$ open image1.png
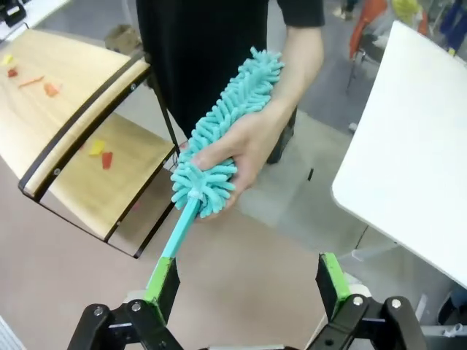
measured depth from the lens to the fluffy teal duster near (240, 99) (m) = 0.345
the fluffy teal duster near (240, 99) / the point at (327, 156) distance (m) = 1.434
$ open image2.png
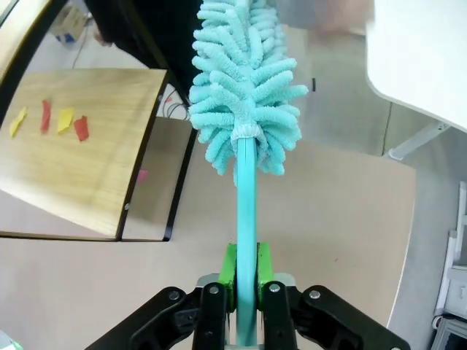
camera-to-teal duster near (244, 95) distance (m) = 0.131
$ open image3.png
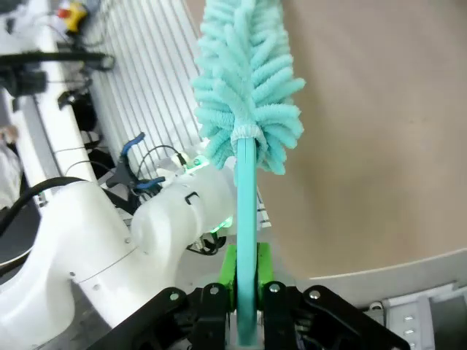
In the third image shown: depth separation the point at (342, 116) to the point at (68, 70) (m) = 0.317
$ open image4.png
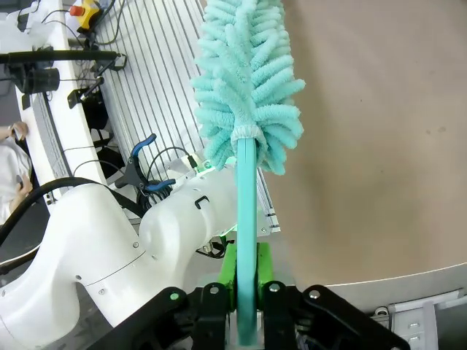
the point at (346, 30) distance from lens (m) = 0.295
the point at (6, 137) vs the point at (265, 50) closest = point at (265, 50)
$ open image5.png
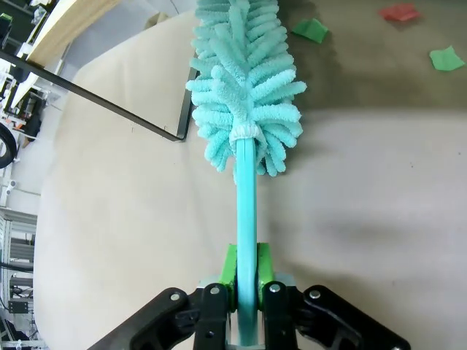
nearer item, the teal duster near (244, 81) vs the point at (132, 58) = teal duster near (244, 81)
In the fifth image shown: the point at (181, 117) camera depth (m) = 0.258
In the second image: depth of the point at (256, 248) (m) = 0.122
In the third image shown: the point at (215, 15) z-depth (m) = 0.149
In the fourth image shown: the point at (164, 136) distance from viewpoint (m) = 0.676
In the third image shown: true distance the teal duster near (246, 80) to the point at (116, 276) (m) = 0.295
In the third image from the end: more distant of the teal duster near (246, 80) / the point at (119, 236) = point at (119, 236)
